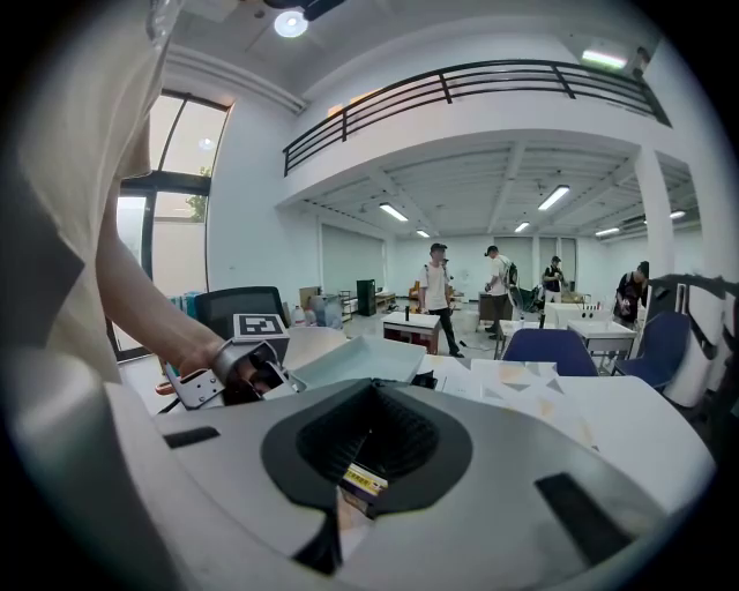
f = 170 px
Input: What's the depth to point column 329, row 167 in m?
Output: 2.19 m
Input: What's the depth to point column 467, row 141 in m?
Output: 1.36 m
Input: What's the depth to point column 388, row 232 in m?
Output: 6.05 m
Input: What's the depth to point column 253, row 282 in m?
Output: 2.86 m
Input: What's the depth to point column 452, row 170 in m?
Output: 2.40 m
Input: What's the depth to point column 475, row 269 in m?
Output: 5.49 m
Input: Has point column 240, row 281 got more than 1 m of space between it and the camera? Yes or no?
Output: Yes
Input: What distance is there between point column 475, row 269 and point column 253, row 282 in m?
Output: 6.39 m
